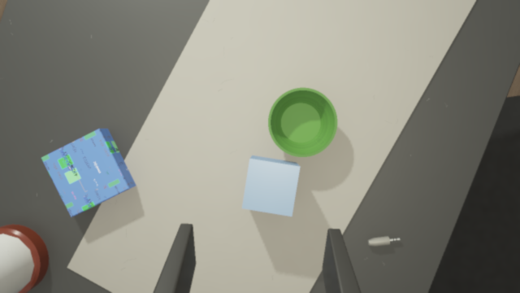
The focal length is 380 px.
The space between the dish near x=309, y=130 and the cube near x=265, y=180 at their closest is 0.9cm.
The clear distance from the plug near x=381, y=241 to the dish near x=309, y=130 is 13.2cm.
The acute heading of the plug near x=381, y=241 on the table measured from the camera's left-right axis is 7°.
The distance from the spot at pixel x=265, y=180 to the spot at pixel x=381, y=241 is 17.3cm.
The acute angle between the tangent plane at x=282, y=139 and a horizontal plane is 62°.
